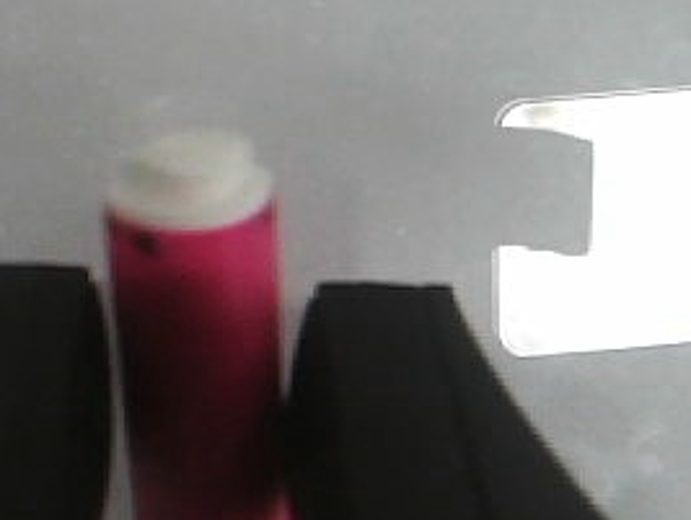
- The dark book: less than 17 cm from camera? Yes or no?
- There isn't a dark book in this view.
